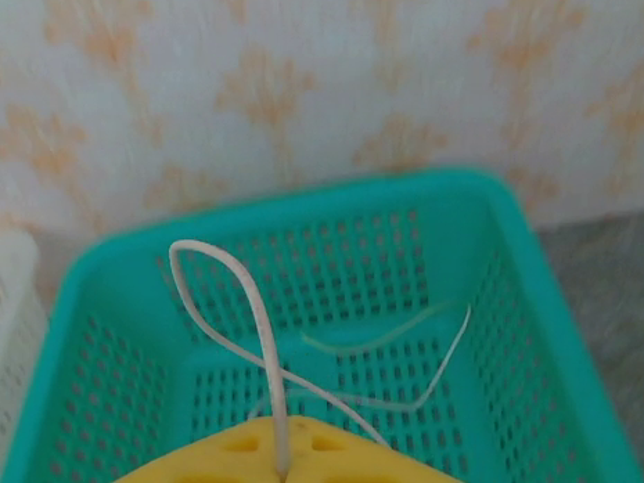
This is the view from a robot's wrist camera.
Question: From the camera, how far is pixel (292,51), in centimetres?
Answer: 29.0 centimetres

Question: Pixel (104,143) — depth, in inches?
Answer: 12.7 inches

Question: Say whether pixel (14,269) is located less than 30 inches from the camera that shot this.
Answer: yes

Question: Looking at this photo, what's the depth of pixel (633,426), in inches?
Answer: 12.0 inches

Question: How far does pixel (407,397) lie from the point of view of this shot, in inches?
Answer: 13.1 inches

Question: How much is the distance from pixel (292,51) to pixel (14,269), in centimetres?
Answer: 22.7 centimetres

